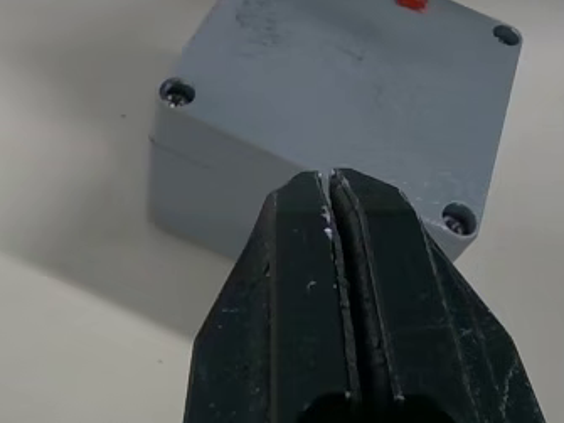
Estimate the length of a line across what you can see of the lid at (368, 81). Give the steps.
True span ≈ 7.1 cm
Endpoints: (211, 12), (499, 139)
Span in the image = √((499 - 211)² + (139 - 12)²) = 315 px
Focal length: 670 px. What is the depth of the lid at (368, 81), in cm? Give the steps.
Depth = focal length × true span / span in the image = 670 × 7.1 / 315 = 15.1 cm
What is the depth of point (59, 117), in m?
0.186
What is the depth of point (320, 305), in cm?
6.3
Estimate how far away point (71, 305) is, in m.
0.157
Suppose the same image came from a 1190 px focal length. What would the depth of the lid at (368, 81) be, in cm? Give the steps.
Depth = focal length × true span / span in the image = 1190 × 7.1 / 315 = 26.8 cm
